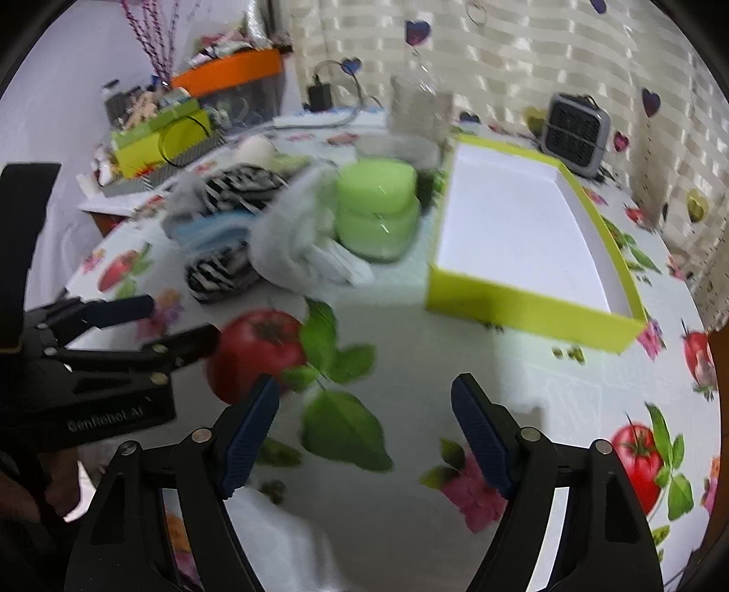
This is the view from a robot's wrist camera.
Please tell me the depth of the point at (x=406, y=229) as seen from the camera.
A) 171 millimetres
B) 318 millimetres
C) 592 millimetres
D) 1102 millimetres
A) 171 millimetres
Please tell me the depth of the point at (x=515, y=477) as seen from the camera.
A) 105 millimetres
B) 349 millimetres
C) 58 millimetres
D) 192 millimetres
C) 58 millimetres
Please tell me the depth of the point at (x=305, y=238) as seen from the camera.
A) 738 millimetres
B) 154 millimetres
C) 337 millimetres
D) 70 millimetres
B) 154 millimetres
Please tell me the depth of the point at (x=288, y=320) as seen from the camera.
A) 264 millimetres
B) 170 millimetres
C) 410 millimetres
B) 170 millimetres
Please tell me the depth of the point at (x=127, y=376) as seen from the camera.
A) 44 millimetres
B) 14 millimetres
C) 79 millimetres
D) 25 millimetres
C) 79 millimetres
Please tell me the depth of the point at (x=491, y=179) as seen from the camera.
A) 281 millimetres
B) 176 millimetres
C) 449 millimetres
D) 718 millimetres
A) 281 millimetres
